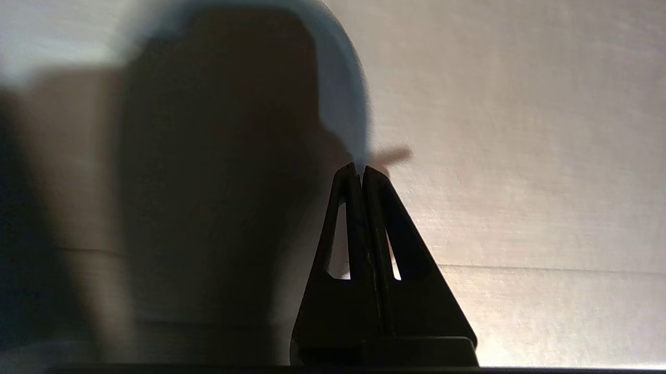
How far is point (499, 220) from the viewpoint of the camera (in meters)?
0.192

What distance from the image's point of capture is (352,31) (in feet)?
0.502

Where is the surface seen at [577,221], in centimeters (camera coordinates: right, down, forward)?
(15.7, 2.3, 21.2)

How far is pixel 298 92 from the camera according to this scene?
153 millimetres

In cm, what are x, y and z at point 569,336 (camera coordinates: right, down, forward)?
(16.1, 10.3, 22.4)

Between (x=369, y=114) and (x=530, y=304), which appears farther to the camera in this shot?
(x=530, y=304)

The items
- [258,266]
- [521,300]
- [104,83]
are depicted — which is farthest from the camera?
[521,300]

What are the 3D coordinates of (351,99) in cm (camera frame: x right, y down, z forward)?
(0.9, -4.1, 15.9)

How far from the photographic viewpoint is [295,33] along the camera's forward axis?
5.79 inches

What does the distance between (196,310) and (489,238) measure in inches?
6.36

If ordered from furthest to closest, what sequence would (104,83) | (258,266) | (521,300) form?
(521,300) > (258,266) > (104,83)

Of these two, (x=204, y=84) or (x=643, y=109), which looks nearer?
(x=204, y=84)

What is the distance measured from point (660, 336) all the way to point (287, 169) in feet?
1.041

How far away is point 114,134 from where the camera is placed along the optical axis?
139 mm

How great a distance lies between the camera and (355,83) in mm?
158

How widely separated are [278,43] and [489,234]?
0.153m

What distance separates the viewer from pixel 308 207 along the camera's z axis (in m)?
0.159

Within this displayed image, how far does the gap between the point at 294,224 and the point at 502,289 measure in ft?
0.443

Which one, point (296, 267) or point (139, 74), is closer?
point (139, 74)

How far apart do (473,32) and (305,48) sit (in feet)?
0.295

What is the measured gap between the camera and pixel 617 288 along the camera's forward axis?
233 mm

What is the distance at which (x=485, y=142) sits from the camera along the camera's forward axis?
182mm

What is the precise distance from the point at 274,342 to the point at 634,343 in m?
0.270
